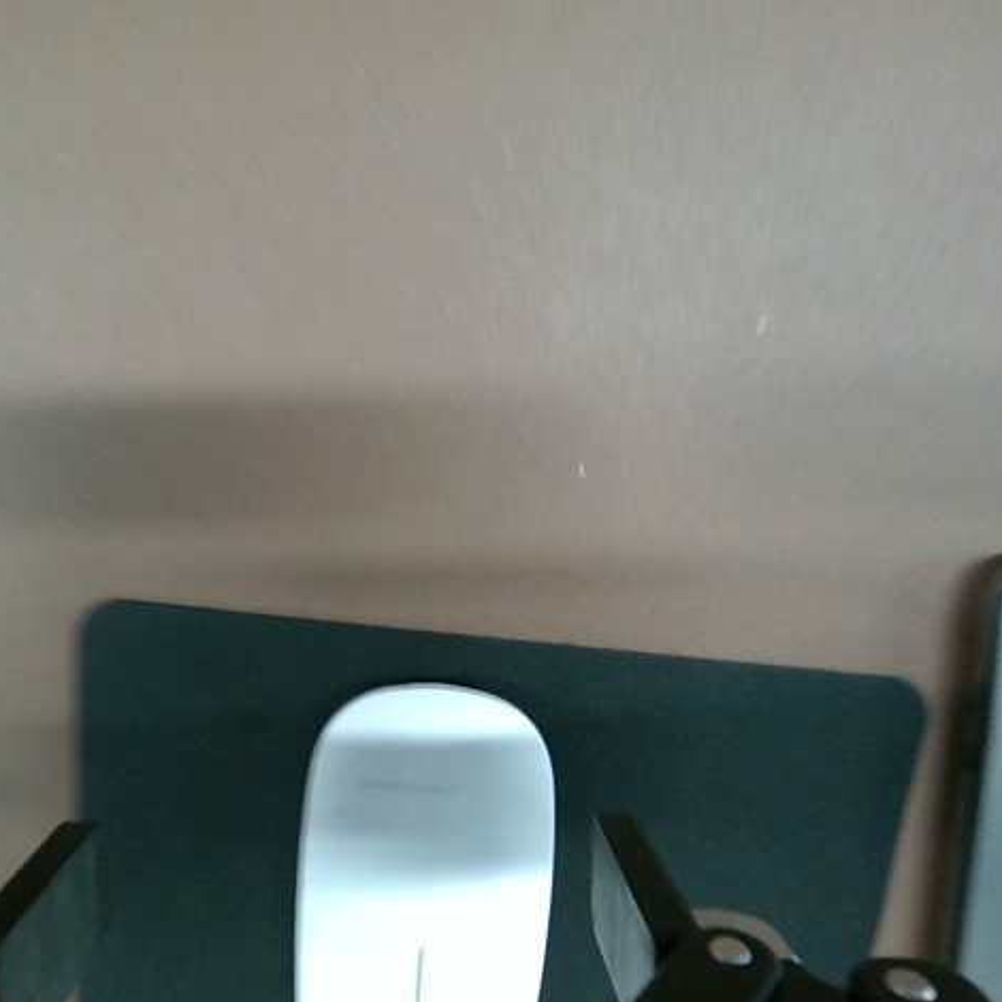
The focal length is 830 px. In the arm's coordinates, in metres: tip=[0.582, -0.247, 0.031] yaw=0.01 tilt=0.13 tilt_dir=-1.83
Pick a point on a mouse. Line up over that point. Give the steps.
Mouse: at (423, 864)
Spot straight below the gripper: (364, 769)
Gap right in the image ~ 0.013 m
Gap up in the image ~ -0.023 m
Image right, in the arm's axes = (cos(yaw), sin(yaw)) = (cos(0.01), sin(0.01)) = (1.000, 0.010)
Image up, in the arm's axes = (-sin(yaw), cos(yaw)) = (-0.010, 1.000)
Move = gap right * image right + gap up * image up = 0.013 * (1.000, 0.010) + (-0.023) * (-0.010, 1.000) = (0.013, -0.023) m
Goal = tip + move = (0.582, -0.247) + (0.013, -0.023) = (0.595, -0.270) m
Length of the move = sqrt(0.013**2 + (-0.023)**2) = 0.026 m
Already lined up (within 0.02 m)? 0.026 >= 0.02, so no
